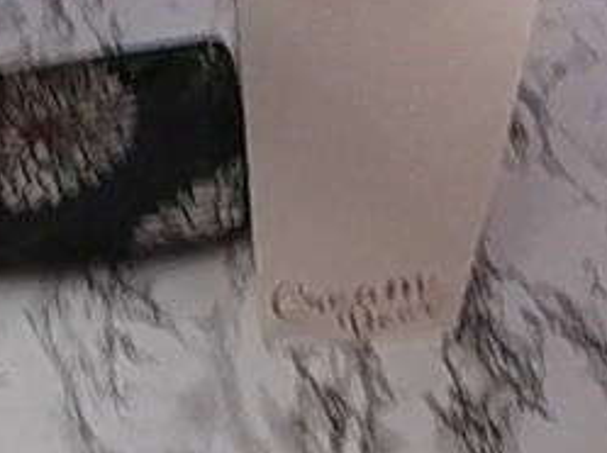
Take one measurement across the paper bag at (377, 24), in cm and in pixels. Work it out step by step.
Real span ≈ 10.9 cm
Edge pixels: (239, 39), (535, 9)
Span in pixels = √((535 − 239)² + (39 − 9)²) = 298 px
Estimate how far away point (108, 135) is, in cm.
57.1
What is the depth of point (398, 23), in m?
0.293
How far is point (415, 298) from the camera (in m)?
0.437
